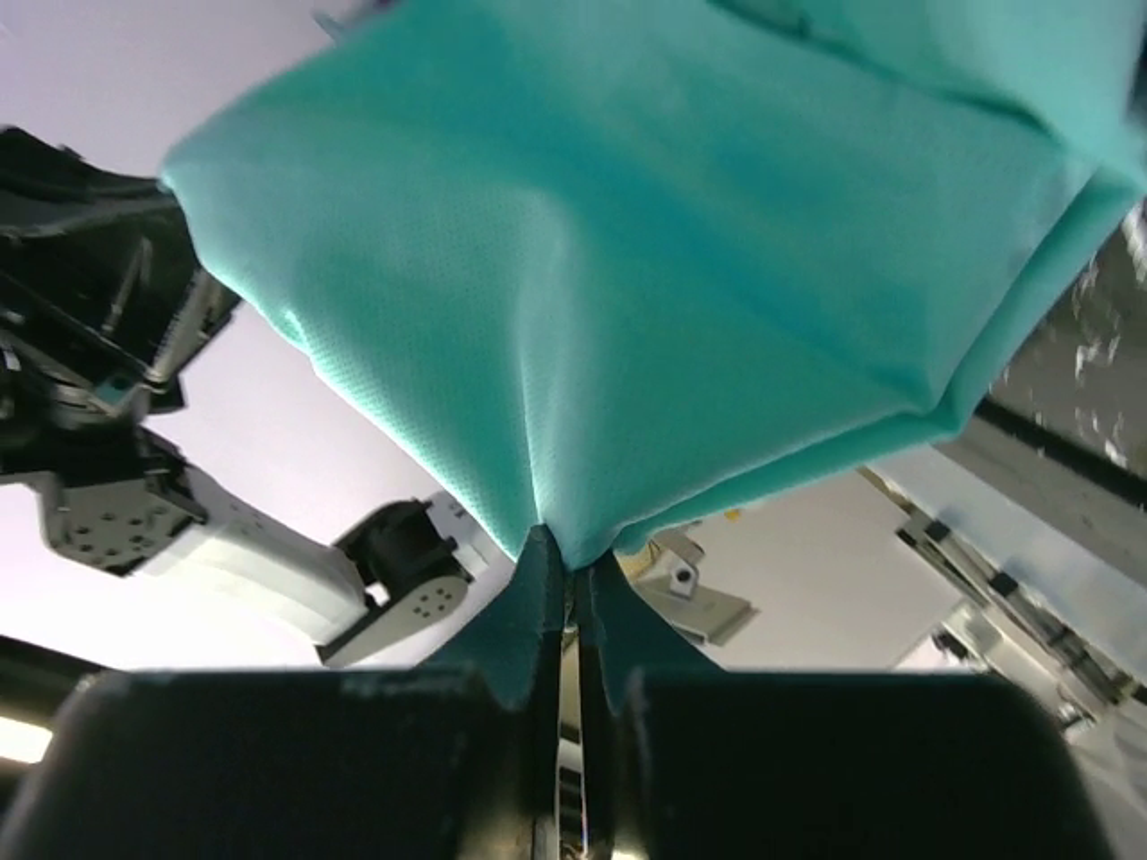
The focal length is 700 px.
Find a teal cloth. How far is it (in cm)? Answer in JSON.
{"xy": [651, 264], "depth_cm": 15.2}
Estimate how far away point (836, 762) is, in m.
0.031
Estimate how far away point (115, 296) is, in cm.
26.0
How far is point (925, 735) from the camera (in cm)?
3.2
